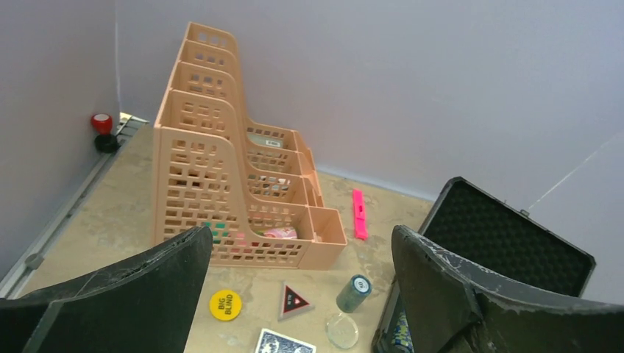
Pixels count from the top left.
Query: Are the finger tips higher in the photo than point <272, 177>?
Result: No.
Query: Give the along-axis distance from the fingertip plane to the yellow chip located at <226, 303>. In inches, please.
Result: 4.3 inches.
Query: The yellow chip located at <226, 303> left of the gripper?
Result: Yes.
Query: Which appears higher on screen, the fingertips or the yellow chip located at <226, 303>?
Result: The fingertips.
